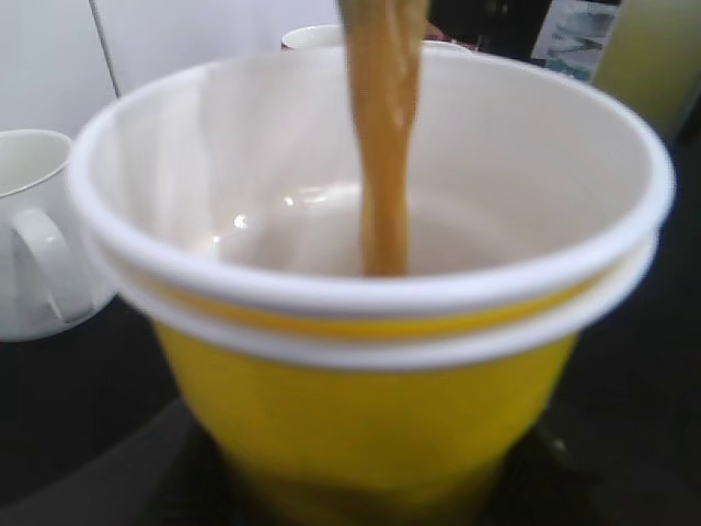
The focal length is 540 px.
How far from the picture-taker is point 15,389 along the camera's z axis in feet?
0.877

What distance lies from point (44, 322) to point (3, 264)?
39mm

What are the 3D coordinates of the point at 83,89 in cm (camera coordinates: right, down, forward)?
(-22.8, -13.3, 46.5)

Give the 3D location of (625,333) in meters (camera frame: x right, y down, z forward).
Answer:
(0.145, 0.047, 0.286)

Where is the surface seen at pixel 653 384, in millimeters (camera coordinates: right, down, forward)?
(144, 66, 259)

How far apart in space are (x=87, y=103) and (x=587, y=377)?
1.465 feet

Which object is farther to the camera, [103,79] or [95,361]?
[103,79]

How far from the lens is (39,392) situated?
0.870ft

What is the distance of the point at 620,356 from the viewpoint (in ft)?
0.895

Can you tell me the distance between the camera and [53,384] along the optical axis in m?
0.269

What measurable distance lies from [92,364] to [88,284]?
0.042 meters

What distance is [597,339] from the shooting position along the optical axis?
283 millimetres

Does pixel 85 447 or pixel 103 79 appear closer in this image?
pixel 85 447

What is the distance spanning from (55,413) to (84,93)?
0.312 m

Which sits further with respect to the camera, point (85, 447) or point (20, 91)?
point (20, 91)

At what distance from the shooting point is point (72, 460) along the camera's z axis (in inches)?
9.28

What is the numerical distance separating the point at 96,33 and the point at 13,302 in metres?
0.278

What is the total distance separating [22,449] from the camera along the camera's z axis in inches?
9.47

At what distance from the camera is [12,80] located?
1.339 feet

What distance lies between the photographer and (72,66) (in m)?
0.447

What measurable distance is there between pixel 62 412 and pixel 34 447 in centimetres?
1.9
